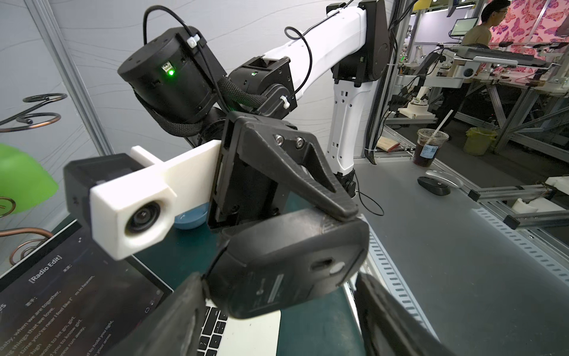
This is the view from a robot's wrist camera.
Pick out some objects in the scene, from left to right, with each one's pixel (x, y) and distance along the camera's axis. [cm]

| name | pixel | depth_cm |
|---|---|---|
| laptop | [68, 296] | 26.9 |
| clear plastic lid | [424, 135] | 78.3 |
| plastic drink cup | [427, 148] | 78.3 |

